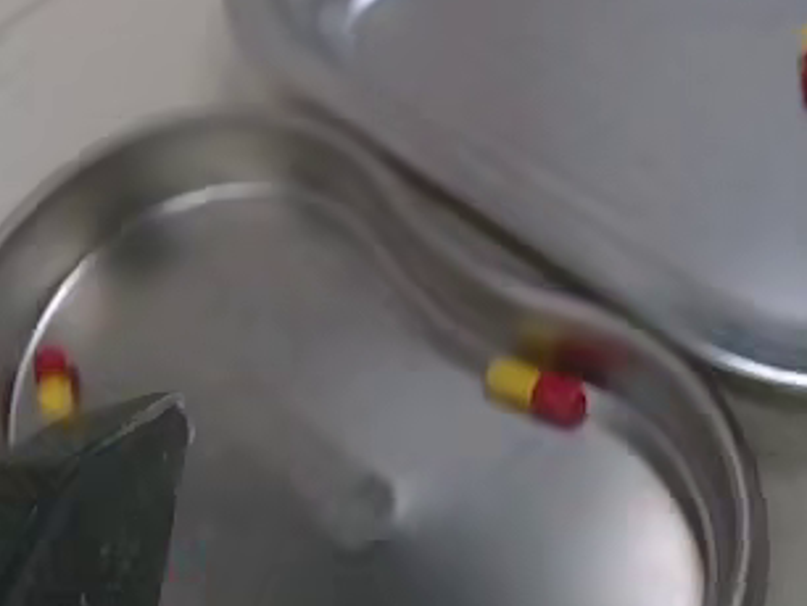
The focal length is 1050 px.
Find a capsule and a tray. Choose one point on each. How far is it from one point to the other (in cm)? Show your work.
Capsule: at (555, 396), depth: about 21.0 cm
Tray: at (573, 46), depth: about 26.4 cm
Difference in the image plane: about 8.6 cm
Depth difference = 26.4 - 21.0 = 5.4 cm
Straight-line distance = sqrt(difference in the image plane^2 + depth difference^2) = sqrt(8.6^2 + 5.4^2) = 10.2 cm
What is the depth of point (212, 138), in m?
0.245
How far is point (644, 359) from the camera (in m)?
0.197
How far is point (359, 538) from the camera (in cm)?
20.8
